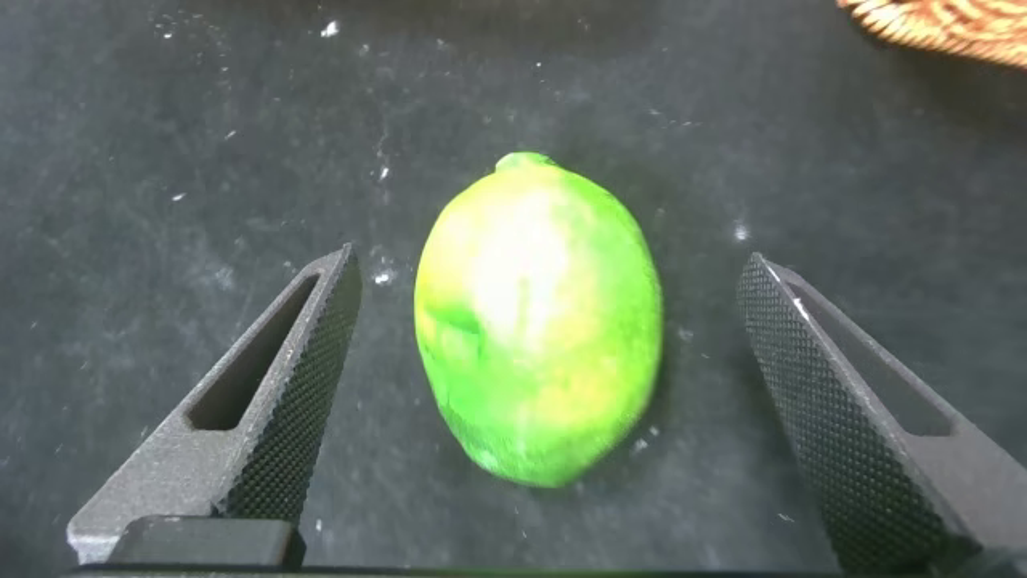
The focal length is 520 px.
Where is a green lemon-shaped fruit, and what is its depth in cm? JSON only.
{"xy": [539, 307], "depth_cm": 11.1}
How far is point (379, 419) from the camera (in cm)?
17.1
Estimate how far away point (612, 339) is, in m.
0.113
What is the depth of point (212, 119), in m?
0.185
